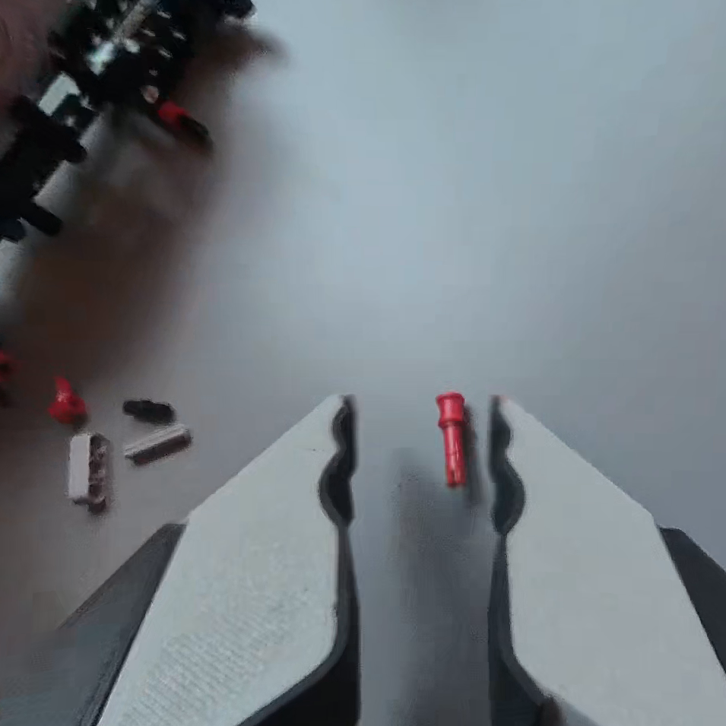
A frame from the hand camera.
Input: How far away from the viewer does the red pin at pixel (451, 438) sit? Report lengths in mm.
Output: Around 150 mm.
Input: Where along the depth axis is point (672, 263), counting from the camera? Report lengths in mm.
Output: Around 148 mm.
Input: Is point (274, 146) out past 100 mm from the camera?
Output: Yep.
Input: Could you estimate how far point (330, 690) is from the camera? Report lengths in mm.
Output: Around 66 mm.
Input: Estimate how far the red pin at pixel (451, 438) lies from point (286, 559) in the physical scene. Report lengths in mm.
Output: Around 73 mm.
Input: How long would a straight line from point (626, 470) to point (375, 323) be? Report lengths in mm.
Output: Around 81 mm.
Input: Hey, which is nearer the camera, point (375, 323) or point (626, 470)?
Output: Point (626, 470).
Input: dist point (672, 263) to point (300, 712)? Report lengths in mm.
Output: Around 134 mm.
